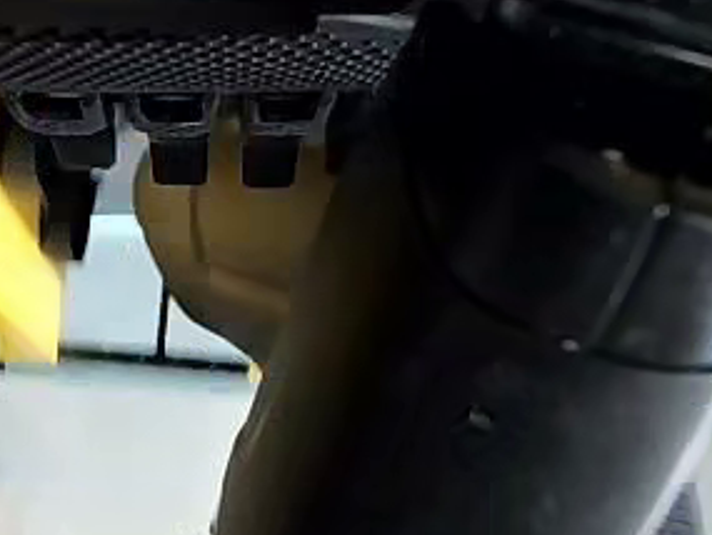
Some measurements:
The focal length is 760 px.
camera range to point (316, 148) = 15.2 cm.
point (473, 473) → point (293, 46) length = 4.7 cm.
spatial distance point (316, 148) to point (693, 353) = 9.6 cm.
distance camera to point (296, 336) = 7.8 cm.
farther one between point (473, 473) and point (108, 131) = Point (108, 131).
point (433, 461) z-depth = 7.3 cm.
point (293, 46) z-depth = 8.1 cm.
